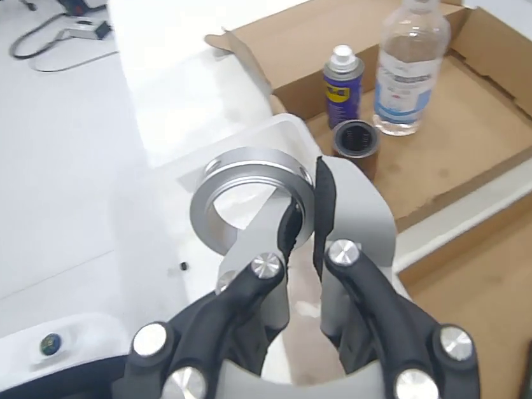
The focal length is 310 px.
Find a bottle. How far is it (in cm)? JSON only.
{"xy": [416, 35], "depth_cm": 28.3}
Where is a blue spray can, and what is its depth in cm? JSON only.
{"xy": [342, 70], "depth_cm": 33.0}
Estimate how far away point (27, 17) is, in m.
2.298
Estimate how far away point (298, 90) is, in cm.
39.2
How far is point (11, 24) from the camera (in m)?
2.275
